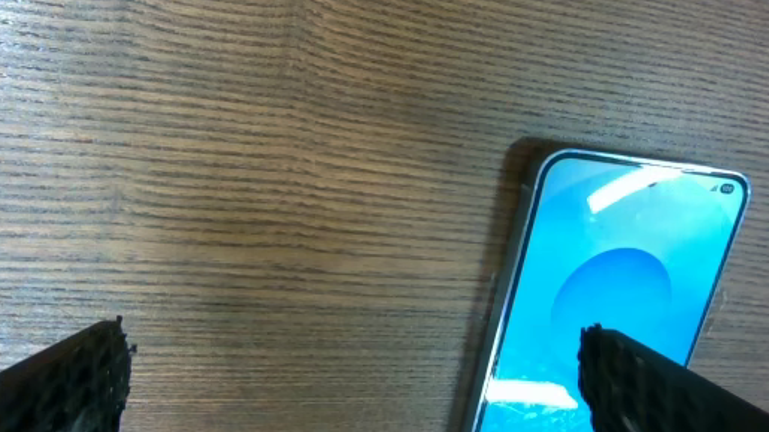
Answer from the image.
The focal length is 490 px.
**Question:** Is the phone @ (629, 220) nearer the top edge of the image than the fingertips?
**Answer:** Yes

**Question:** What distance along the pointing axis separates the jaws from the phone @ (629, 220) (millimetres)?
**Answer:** 48 millimetres

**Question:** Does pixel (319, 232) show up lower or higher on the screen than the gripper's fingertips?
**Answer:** Higher

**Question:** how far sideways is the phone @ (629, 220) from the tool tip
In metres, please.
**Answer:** Right: 0.076 metres

